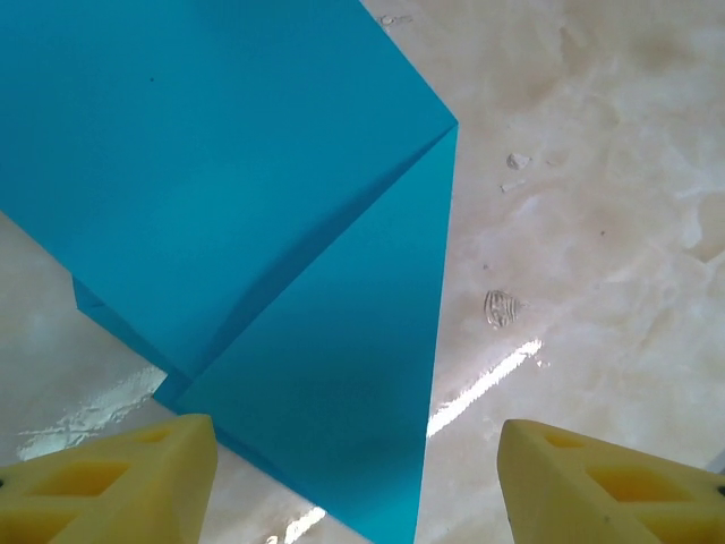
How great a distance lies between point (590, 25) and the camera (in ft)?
0.606

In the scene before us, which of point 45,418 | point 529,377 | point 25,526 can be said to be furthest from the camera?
point 529,377

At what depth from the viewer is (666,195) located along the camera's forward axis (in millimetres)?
186

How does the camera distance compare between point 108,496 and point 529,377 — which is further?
point 529,377

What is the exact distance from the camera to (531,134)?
176 mm

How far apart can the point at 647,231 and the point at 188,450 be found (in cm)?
19.0

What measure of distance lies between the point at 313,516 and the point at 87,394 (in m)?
0.084

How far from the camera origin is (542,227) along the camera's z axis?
0.174m

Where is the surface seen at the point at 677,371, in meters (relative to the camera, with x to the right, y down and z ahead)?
(0.132, 0.039, 0.181)

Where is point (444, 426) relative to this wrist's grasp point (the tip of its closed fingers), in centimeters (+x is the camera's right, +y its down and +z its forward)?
(3.1, 2.0, 6.7)

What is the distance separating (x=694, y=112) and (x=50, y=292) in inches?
10.29

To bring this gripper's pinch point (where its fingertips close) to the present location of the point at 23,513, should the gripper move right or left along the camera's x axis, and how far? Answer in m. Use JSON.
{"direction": "left", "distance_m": 0.044}

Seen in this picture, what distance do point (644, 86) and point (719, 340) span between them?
112 mm

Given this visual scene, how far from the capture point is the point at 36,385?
137mm

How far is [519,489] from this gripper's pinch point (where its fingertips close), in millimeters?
32

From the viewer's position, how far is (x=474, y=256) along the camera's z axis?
167mm

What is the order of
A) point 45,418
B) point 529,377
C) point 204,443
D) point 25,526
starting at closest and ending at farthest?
point 25,526, point 204,443, point 45,418, point 529,377

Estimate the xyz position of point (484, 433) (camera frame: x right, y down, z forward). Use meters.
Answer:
(0.047, 0.058, 0.163)

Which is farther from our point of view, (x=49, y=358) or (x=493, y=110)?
(x=493, y=110)

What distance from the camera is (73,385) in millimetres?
139

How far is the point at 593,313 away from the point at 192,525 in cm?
15.9

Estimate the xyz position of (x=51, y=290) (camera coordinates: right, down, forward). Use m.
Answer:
(-0.096, 0.005, 0.140)

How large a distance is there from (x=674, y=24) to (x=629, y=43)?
26 mm

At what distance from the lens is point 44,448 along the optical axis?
137 mm

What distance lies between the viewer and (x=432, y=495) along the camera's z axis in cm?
15.8

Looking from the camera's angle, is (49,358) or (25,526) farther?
(49,358)

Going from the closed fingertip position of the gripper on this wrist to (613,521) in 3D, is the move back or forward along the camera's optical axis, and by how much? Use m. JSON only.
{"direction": "back", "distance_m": 0.038}
